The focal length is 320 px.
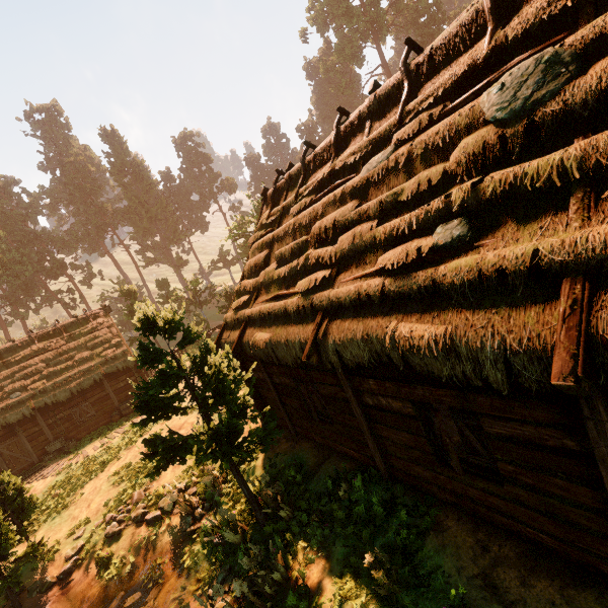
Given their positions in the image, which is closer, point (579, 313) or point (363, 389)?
point (579, 313)

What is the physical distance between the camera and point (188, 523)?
381 inches

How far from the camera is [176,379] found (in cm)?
804

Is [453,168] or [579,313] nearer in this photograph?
[579,313]

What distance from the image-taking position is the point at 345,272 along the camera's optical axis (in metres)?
6.38

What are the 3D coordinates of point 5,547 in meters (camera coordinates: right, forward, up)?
(-8.32, 8.90, -6.79)

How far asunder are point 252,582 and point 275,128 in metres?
80.1

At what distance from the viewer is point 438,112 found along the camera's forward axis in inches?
213

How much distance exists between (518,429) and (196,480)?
11.0m

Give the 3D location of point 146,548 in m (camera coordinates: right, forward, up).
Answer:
(-4.91, 10.01, -7.62)

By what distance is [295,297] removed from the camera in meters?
7.48

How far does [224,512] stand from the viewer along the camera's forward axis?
8.29m

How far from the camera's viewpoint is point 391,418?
19.8 ft

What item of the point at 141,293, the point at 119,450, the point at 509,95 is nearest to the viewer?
the point at 509,95

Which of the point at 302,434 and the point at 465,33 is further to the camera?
the point at 302,434

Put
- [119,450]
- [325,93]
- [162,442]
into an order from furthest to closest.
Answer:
[325,93] > [119,450] > [162,442]

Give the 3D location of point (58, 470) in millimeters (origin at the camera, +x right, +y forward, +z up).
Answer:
(-12997, 16945, -8812)

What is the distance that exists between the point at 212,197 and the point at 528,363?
65010mm

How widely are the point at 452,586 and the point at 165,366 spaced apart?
6.72 metres

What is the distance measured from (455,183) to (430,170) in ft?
1.84

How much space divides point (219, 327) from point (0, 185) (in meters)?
45.4

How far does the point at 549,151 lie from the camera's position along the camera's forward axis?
3.72 m

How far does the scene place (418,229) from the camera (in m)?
4.97
